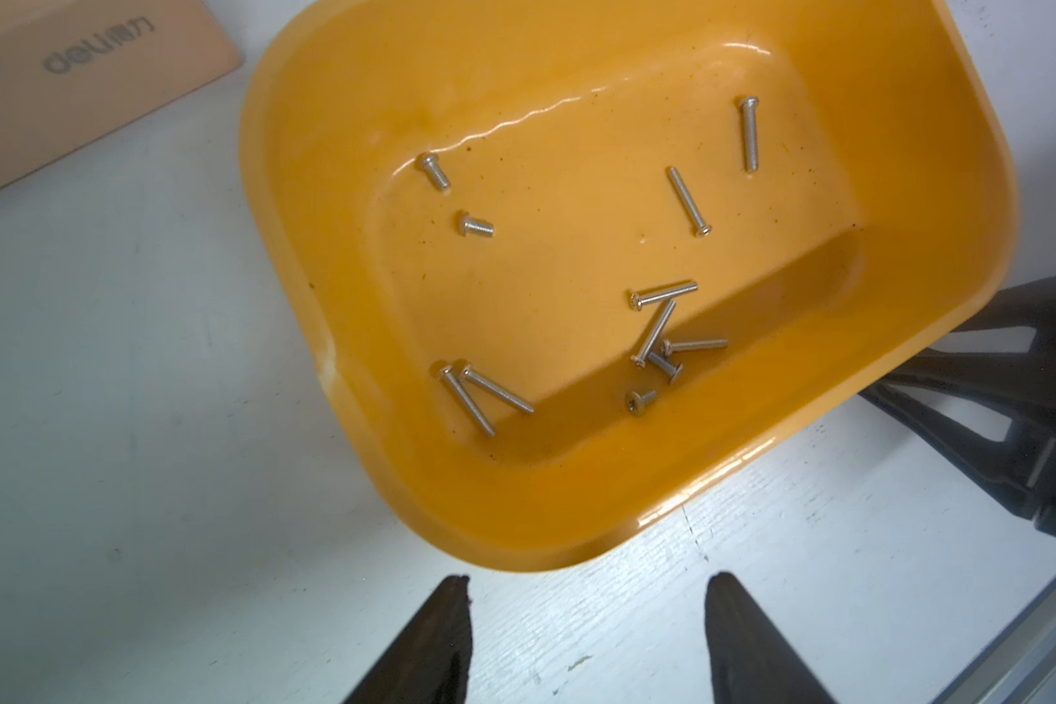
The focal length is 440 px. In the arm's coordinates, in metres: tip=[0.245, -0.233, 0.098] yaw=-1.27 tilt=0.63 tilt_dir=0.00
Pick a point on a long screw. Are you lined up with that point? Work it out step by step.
Long screw: at (472, 375)
Spot straight below the gripper: (575, 557)
Gap right in the image ~ -0.032 m
Gap up in the image ~ 0.050 m
Image right, in the arm's axes = (cos(yaw), sin(yaw)) = (cos(-1.27), sin(-1.27)) = (0.296, -0.955)
Image up, in the arm's axes = (-sin(yaw), cos(yaw)) = (0.955, 0.296)
Move = gap right * image right + gap up * image up = -0.032 * (0.296, -0.955) + 0.050 * (0.955, 0.296) = (0.038, 0.045) m
New position = tip + move = (0.245, -0.233) + (0.038, 0.045) = (0.283, -0.188) m
Length of the move = sqrt(0.038**2 + 0.045**2) = 0.059 m
Lined up (within 0.02 m)? 0.059 >= 0.02, so no
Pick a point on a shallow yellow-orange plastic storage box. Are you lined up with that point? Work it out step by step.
Shallow yellow-orange plastic storage box: at (568, 79)
Spot straight below the gripper: (575, 557)
Gap right in the image ~ 0.006 m
Gap up in the image ~ 0.171 m
Image right, in the arm's axes = (cos(yaw), sin(yaw)) = (cos(-1.27), sin(-1.27)) = (0.296, -0.955)
Image up, in the arm's axes = (-sin(yaw), cos(yaw)) = (0.955, 0.296)
Move = gap right * image right + gap up * image up = 0.006 * (0.296, -0.955) + 0.171 * (0.955, 0.296) = (0.165, 0.045) m
New position = tip + move = (0.245, -0.233) + (0.165, 0.045) = (0.410, -0.188) m
Length of the move = sqrt(0.165**2 + 0.045**2) = 0.171 m
Lined up (within 0.02 m)? 0.171 >= 0.02, so no
